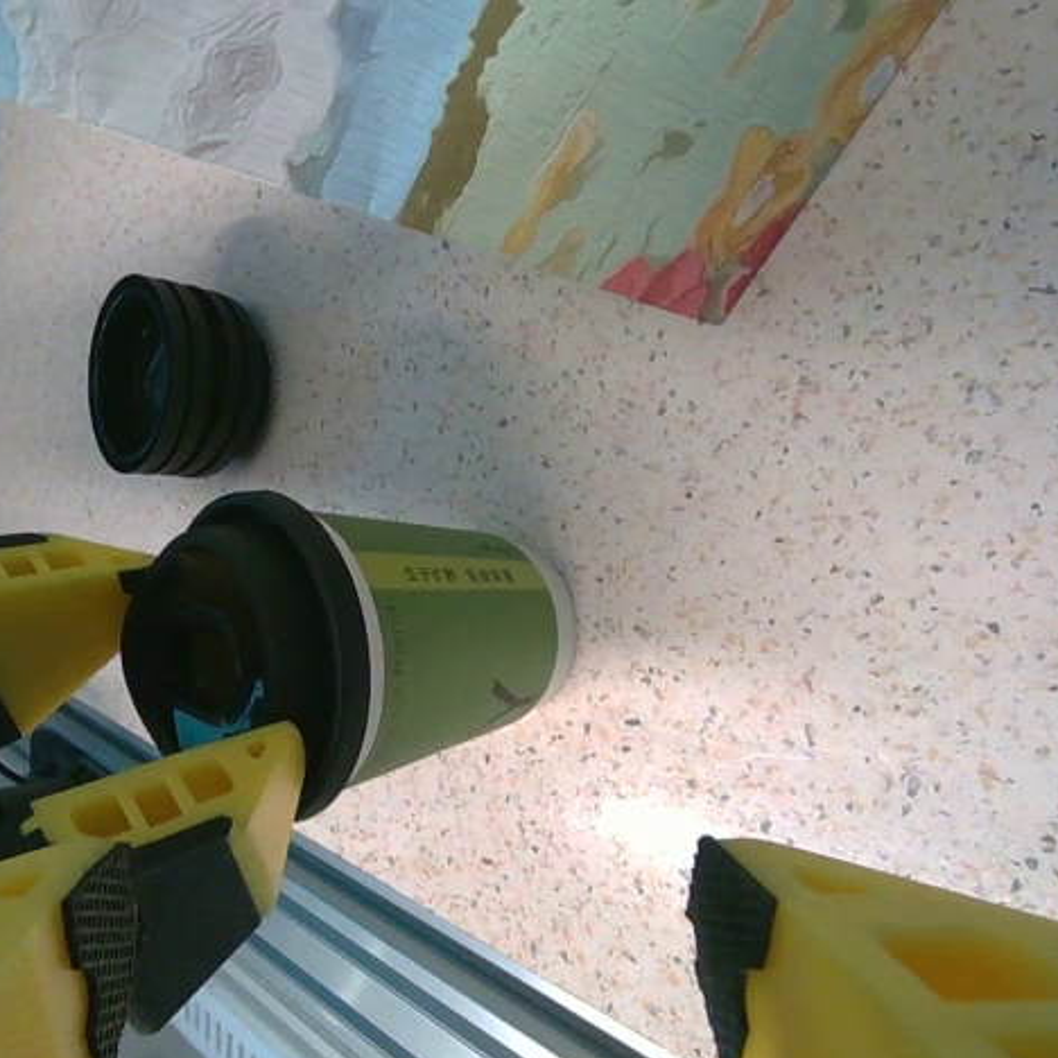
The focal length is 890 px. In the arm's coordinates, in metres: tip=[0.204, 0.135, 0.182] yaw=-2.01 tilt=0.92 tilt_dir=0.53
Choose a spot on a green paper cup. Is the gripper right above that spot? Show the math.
Green paper cup: at (403, 643)
Where the gripper would land: (945, 697)
Error right in the image: about -0.098 m
Error up in the image: about 0.013 m
Image right, in the arm's axes = (cos(yaw), sin(yaw)) = (cos(-2.01), sin(-2.01)) = (-0.425, -0.905)
Image up, in the arm's axes = (-sin(yaw), cos(yaw)) = (0.905, -0.425)
Move = error right * image right + error up * image up = -0.098 * (-0.425, -0.905) + 0.013 * (0.905, -0.425) = (0.053, 0.083) m
Target = tip + move = (0.204, 0.135) + (0.053, 0.083) = (0.257, 0.218) m
Length of the move = sqrt(0.053^2 + 0.083^2) = 0.098 m
Lined up (within 0.02 m)? 0.098 >= 0.02, so no
